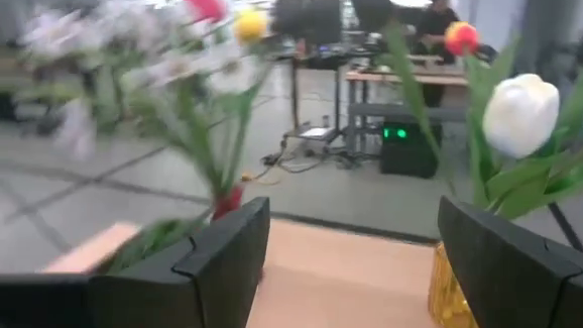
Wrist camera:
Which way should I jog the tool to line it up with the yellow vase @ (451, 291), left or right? Right, judging by the image.
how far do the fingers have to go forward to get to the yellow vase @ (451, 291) Looks like 14.2 centimetres.
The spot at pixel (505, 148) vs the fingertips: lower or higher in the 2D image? In the 2D image, the spot at pixel (505, 148) appears higher than the fingertips.
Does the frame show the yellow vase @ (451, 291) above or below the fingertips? In the frame, the yellow vase @ (451, 291) is below the fingertips.
